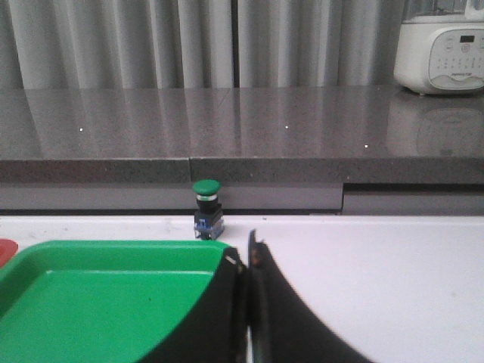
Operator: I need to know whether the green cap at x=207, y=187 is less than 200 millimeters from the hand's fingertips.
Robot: no
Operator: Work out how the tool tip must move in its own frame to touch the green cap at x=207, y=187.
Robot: left: 48 millimeters, down: 120 millimeters, forward: 358 millimeters
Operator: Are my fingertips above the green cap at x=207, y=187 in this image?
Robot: no
